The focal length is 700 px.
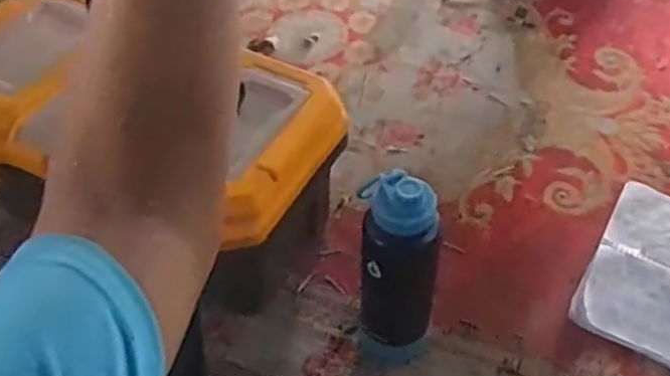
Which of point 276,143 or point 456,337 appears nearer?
point 276,143

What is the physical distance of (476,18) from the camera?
1.40 metres

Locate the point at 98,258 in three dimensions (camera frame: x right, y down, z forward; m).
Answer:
(-0.104, 0.032, 0.330)

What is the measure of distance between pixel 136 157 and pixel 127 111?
24 mm

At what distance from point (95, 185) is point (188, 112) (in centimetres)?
5.8

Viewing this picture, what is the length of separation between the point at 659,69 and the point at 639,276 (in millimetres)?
513

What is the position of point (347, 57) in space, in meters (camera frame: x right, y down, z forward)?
(0.026, -0.247, 1.344)

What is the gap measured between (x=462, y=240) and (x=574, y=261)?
0.562 ft

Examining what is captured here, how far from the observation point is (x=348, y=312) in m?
0.99

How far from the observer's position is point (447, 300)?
98.7 centimetres

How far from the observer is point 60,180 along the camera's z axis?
0.36 meters

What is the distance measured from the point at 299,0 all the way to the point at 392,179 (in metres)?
0.80

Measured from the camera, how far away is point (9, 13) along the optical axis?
1009 millimetres

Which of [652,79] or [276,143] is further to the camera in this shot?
[652,79]

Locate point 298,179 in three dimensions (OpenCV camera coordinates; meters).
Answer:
(-0.043, -0.010, 0.859)

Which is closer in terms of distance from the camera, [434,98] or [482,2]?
[434,98]

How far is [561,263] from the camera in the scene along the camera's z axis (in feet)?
3.33

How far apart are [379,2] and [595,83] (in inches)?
18.67

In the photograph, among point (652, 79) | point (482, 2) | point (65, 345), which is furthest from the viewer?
point (482, 2)

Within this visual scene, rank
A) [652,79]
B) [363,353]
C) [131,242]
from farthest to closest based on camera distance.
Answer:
[652,79] → [363,353] → [131,242]

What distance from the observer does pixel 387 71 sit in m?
1.33

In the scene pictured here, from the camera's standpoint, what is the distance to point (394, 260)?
2.722 feet

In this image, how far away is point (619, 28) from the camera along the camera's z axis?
1364 millimetres
